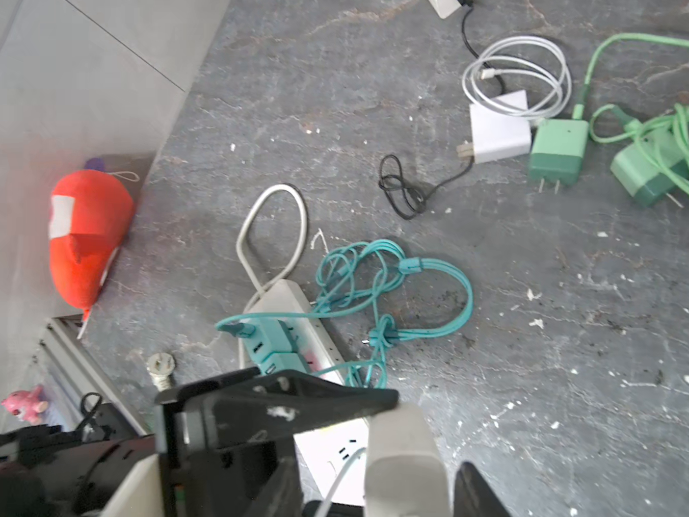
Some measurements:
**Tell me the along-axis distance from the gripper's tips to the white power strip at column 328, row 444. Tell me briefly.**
168 mm or so.

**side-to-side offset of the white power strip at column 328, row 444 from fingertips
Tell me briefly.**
About 46 mm left.

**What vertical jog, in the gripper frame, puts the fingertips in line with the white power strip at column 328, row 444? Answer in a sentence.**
Move the gripper 195 mm down.

